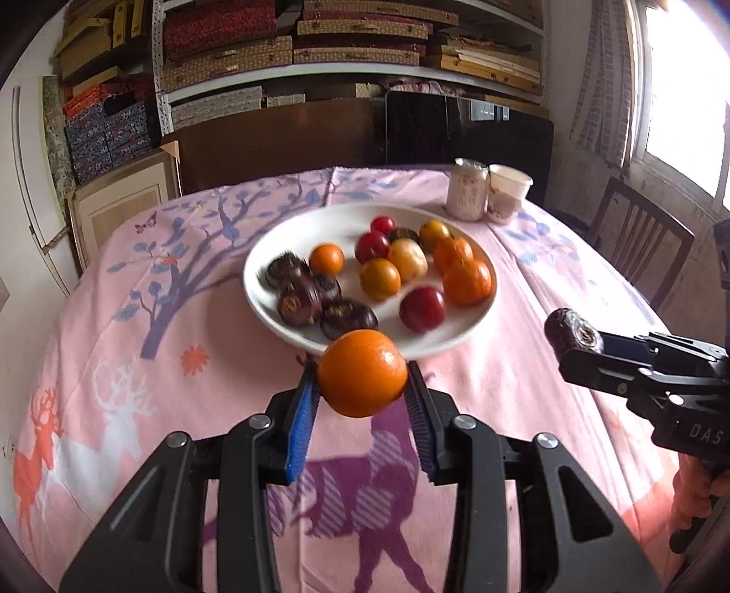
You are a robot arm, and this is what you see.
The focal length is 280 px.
> quick q: the paper cup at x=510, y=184 or the small red tomato at x=422, y=314, which is smaller in real life?
The small red tomato.
> Is the white plate at x=341, y=225 on the right-hand or left-hand side of the paper cup in this picture?
Left.
> Picture-wise, does getting the paper cup to the small red tomato at x=422, y=314 require moving it down or up?
Down.
> When the small red tomato at x=422, y=314 is the comparison point, does the paper cup sit farther from the camera or closer to it?
Farther.
> What displacement of the small red tomato at x=422, y=314, in camera-frame left/right, up/down and forward/back, would make it coincide with the white plate at x=341, y=225? Roughly is fine.
Left: 74 mm; up: 109 mm; forward: 143 mm.
